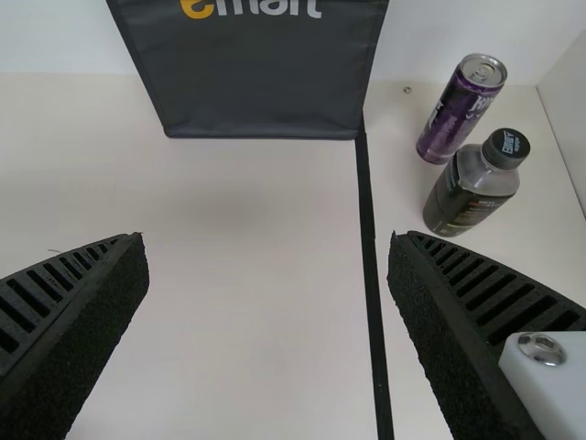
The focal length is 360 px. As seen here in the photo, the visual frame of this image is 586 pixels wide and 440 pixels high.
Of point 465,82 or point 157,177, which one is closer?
point 465,82

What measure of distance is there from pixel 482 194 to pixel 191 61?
0.370 m

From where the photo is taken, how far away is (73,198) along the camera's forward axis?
49.7cm

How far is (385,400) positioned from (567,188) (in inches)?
16.06

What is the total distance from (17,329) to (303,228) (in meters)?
0.419

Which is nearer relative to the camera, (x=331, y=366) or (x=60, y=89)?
(x=331, y=366)

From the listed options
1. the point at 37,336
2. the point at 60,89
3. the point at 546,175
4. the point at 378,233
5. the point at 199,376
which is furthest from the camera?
the point at 60,89

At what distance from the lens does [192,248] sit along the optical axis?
1.537ft

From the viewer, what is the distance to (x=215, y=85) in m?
0.472

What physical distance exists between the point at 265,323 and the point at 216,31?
1.121 ft

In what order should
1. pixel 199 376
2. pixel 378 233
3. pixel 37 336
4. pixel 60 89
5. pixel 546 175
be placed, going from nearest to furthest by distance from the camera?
1. pixel 37 336
2. pixel 199 376
3. pixel 378 233
4. pixel 546 175
5. pixel 60 89

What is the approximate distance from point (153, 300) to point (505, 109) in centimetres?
60.9

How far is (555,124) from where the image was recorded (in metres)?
0.563

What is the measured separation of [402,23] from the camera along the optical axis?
1.693 ft

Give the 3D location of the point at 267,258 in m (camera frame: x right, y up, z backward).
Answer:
(-0.033, -0.050, -0.465)

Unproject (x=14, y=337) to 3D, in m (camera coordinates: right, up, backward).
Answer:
(-0.054, -0.023, -0.069)

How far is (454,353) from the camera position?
0.071 meters

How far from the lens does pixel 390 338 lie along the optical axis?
425 millimetres

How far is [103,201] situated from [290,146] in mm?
276

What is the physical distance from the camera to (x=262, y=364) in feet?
1.341

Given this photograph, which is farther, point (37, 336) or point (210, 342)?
point (210, 342)

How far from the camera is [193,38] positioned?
410mm

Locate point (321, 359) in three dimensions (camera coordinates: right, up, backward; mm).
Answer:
(32, -161, -413)
